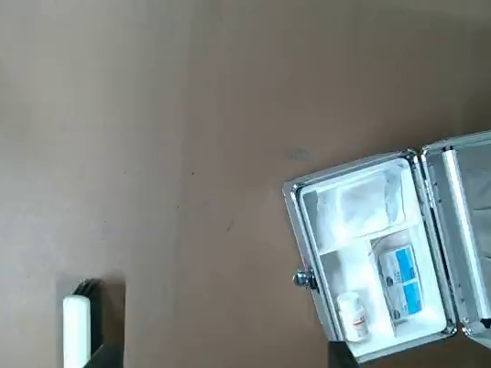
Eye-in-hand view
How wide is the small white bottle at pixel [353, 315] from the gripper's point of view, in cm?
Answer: 3.1 cm
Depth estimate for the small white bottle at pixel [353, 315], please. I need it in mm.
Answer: 464 mm
